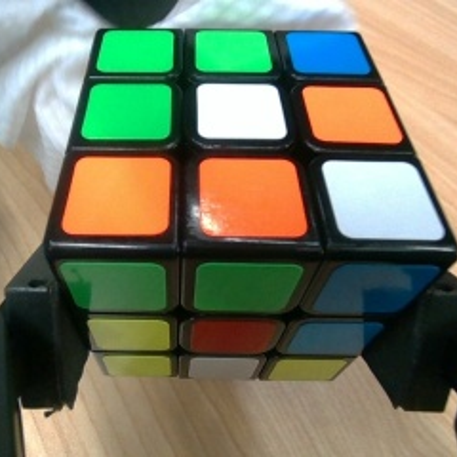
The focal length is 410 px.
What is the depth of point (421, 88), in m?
0.253
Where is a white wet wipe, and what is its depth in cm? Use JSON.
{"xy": [2, 58], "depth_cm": 11.4}
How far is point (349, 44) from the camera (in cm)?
7.2
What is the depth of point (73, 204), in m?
0.053
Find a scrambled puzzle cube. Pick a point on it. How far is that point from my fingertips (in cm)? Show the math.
Where the fingertips would meet: pixel (208, 260), depth: about 11.2 cm
Scrambled puzzle cube: pixel (244, 179), depth: about 5.6 cm
Forward = object depth - fingertip depth = 5.6 - 11.2 = -5.6 cm
Right of the fingertips: about 0.0 cm
Down from the fingertips: about -1.5 cm
Distance = sqrt(forward^2 + right^2 + down^2) = sqrt((-5.6)^2 + 0.0^2 + (-1.5)^2) = 5.8 cm
